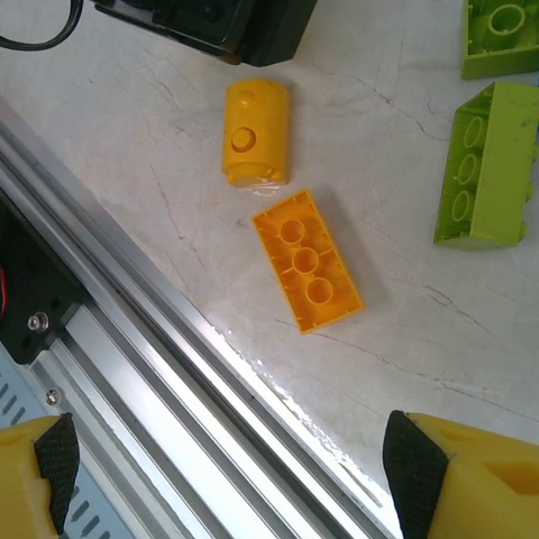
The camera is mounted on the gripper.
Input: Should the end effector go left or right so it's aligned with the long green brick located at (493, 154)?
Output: Measured against the claw, the long green brick located at (493, 154) lies right.
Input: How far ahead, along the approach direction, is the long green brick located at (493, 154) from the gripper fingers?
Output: The gripper's remaining advance to be level with the long green brick located at (493, 154) is 11.0 cm.
